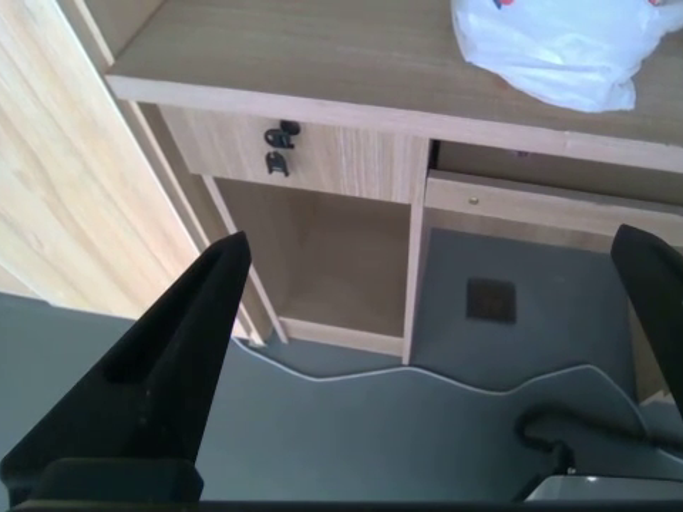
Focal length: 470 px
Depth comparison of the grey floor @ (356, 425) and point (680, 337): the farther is the grey floor @ (356, 425).
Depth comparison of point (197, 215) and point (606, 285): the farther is point (606, 285).
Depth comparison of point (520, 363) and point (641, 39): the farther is point (520, 363).
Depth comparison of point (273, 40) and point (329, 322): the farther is point (329, 322).
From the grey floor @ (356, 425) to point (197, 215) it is 49.8 cm.
